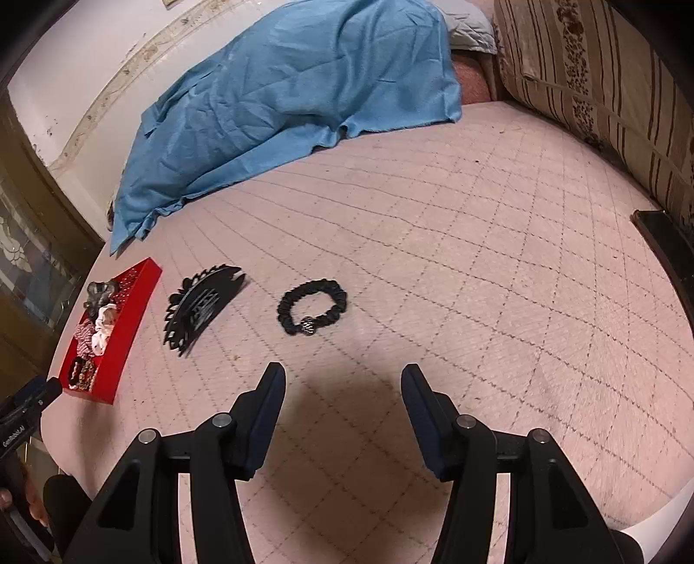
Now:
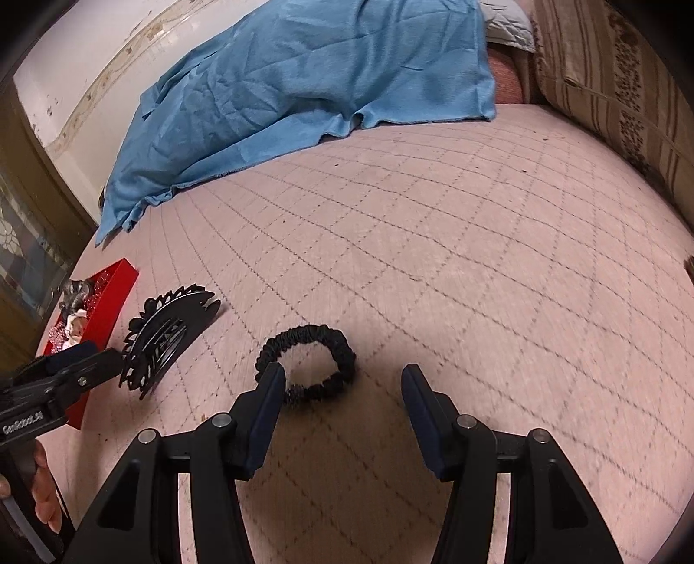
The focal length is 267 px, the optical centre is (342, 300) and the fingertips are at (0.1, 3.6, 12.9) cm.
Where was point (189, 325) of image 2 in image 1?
[221, 294]
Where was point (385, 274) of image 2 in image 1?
[366, 245]
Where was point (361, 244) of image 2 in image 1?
[348, 227]
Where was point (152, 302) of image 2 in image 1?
[188, 281]
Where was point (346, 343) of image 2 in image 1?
[340, 287]
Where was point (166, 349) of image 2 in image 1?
[202, 314]
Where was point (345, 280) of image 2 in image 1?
[337, 251]
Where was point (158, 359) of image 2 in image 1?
[195, 323]
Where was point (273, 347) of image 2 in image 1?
[289, 297]
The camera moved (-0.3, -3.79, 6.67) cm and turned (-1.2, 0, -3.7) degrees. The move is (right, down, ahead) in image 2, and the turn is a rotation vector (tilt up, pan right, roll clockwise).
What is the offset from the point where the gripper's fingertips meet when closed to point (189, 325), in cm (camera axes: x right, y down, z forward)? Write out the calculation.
Same point in image 1: (221, 294)
Lens distortion: too large to triangulate
Estimated depth ≈ 18.2 cm
Right of the camera ≈ -11.9 cm
Down from the camera ≈ 2.0 cm
Offset = (right, down, depth) - fingertips = (-11.9, 2.0, 18.2) - (0.1, 3.6, 12.9) = (-12.0, -1.6, 5.3) cm
Between the fingers? no
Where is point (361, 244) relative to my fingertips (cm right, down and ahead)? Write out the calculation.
Same point in image 1: (348, 227)
Lens distortion: too large to triangulate
Estimated depth ≈ 19.8 cm
Right of the camera = (x - centre x) × depth / focal length = (361 - 342) × 19.8 / 267 = 1.4 cm
Down from the camera = (y - centre y) × depth / focal length = (244 - 300) × 19.8 / 267 = -4.2 cm
Offset = (right, down, depth) - fingertips = (1.4, -4.2, 19.8) - (0.1, 3.6, 12.9) = (1.3, -7.8, 6.9) cm
Between the fingers? no
